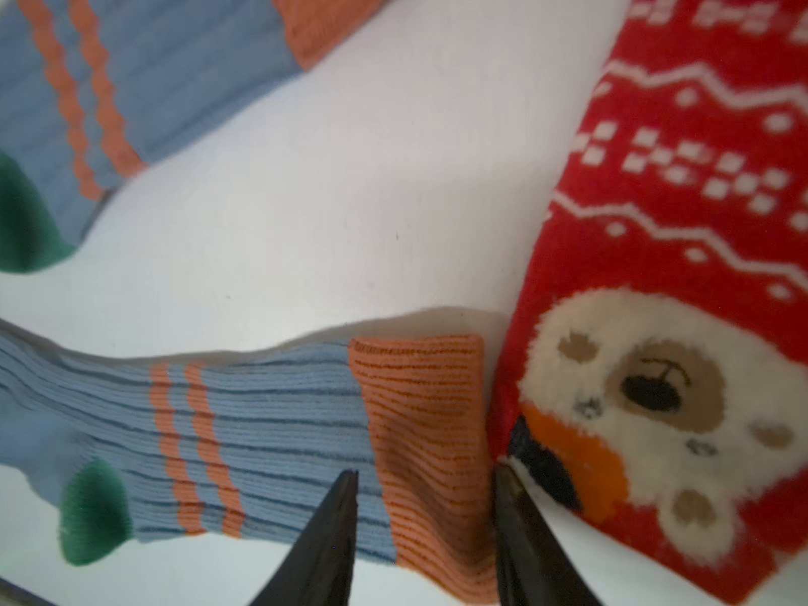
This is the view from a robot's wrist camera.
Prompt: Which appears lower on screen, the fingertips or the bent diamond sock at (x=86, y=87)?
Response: The fingertips.

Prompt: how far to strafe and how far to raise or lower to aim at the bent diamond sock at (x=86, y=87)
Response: Left by 111mm, then up by 97mm.

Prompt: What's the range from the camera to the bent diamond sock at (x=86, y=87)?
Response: 114mm.

